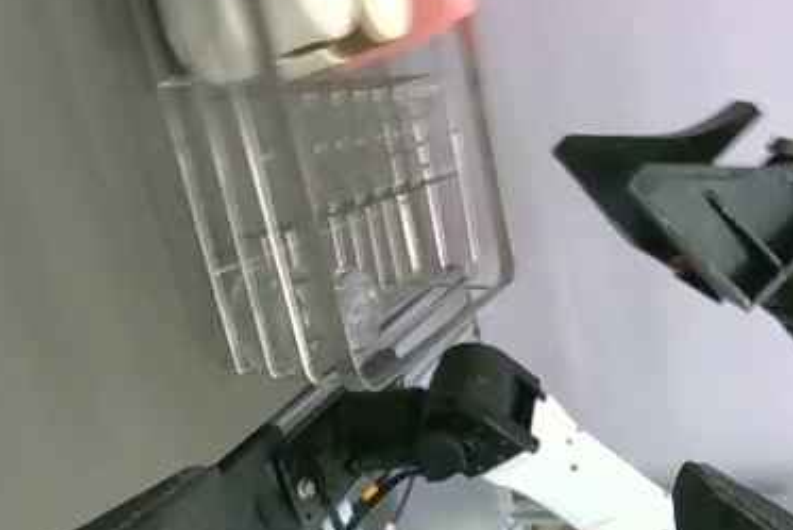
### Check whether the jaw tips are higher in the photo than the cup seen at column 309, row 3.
No.

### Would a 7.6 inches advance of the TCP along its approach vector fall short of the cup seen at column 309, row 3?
Yes.

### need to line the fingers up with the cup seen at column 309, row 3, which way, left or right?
Left.

